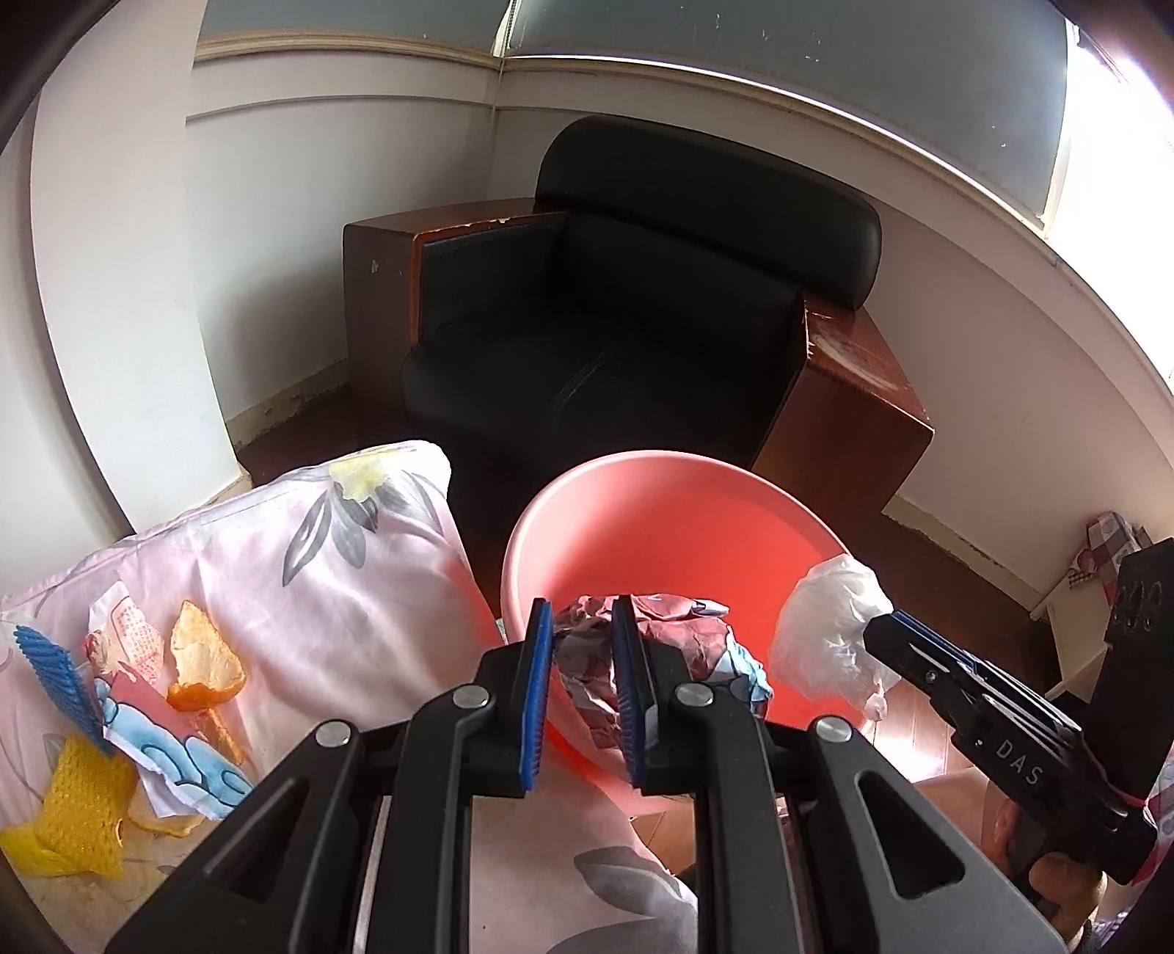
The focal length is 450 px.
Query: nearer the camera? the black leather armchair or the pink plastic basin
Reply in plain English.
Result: Of the black leather armchair and the pink plastic basin, nearest the camera position is the pink plastic basin.
